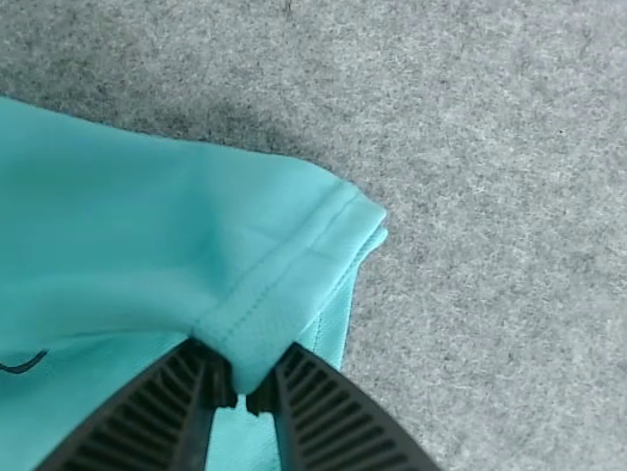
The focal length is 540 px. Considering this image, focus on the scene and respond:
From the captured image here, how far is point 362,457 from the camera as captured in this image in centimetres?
8.9

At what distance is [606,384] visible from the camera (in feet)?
0.791

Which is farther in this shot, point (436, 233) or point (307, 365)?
point (436, 233)

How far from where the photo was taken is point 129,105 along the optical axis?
0.782 ft

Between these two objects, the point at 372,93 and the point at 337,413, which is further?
the point at 372,93

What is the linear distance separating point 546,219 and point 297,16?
144 mm

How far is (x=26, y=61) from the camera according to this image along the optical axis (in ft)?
0.779

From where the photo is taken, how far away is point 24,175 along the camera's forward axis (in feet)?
0.615

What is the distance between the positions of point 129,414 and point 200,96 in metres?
0.175

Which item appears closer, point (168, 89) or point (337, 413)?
point (337, 413)

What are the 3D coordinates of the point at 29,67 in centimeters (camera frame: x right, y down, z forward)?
(-12.5, -7.4, 23.7)

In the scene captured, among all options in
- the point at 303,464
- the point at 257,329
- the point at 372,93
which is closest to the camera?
the point at 303,464

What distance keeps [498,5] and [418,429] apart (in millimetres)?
195

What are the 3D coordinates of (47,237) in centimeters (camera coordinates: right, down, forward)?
(-9.0, 0.1, 18.2)

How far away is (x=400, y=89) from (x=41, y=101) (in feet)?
0.525

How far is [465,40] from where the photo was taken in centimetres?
25.4

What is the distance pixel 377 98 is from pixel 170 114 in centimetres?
9.3

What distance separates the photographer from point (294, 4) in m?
0.249

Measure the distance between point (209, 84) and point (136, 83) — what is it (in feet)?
0.105

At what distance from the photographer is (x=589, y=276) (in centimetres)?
24.6

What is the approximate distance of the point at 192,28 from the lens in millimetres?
244

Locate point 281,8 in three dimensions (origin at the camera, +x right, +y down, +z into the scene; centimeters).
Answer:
(-1.5, -10.3, 24.8)

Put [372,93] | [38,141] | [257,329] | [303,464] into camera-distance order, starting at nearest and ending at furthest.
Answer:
[303,464]
[257,329]
[38,141]
[372,93]
